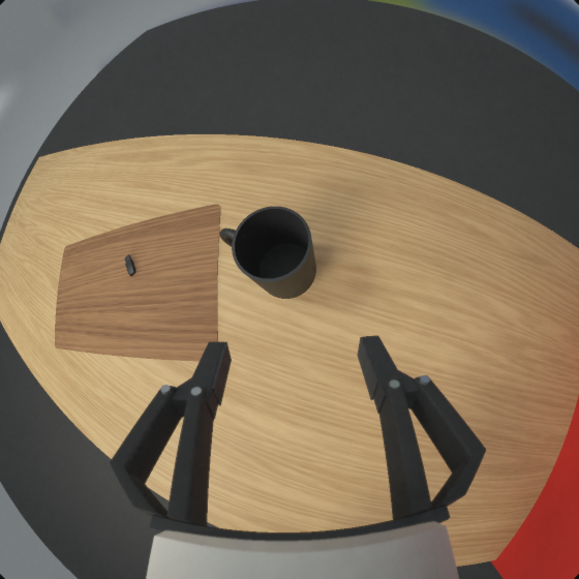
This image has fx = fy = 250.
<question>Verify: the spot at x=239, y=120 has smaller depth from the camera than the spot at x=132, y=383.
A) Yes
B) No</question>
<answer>B)</answer>
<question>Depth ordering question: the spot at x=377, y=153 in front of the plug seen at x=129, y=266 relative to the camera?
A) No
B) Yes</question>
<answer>A)</answer>
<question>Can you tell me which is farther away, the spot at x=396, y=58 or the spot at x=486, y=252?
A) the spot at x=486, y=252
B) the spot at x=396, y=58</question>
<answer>B)</answer>
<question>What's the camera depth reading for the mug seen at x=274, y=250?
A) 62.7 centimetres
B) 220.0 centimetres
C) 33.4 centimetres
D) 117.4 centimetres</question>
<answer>C)</answer>
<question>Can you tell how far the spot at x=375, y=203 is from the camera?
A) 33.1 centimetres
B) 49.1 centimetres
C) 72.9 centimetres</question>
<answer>A)</answer>
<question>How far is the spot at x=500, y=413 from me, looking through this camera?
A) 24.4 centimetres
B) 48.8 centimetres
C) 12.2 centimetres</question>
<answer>A)</answer>
